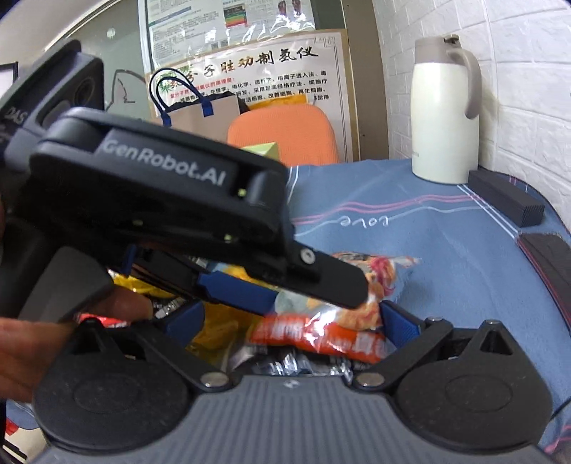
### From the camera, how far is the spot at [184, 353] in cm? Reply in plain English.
About 6 centimetres.

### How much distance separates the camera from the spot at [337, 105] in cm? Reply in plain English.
Around 106 centimetres.

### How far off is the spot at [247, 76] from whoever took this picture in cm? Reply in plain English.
Depth: 101 centimetres.

